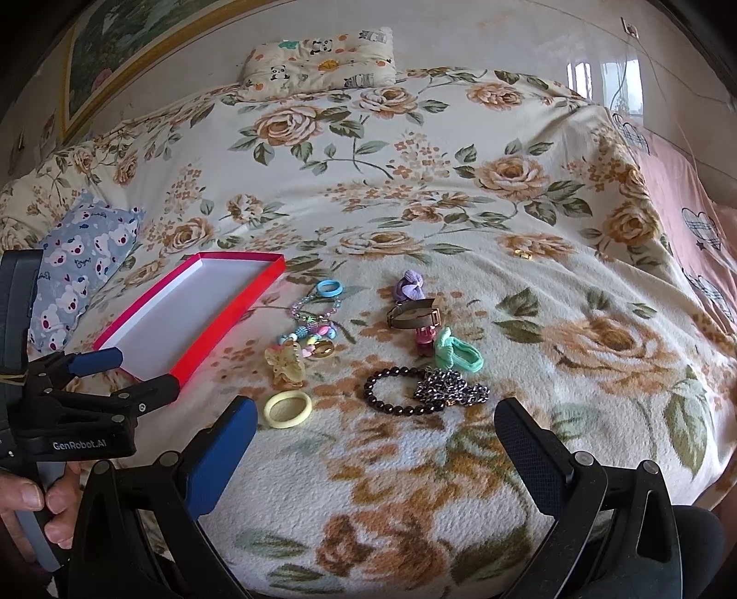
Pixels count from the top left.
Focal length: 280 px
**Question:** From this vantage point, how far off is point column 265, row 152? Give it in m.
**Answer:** 0.598 m

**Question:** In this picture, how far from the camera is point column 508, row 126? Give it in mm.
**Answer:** 552 mm

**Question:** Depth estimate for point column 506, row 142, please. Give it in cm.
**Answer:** 56.8 cm

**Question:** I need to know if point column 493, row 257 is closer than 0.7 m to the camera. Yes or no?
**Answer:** yes

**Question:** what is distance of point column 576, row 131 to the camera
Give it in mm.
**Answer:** 475 mm

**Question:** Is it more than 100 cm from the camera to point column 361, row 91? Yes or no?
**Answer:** no

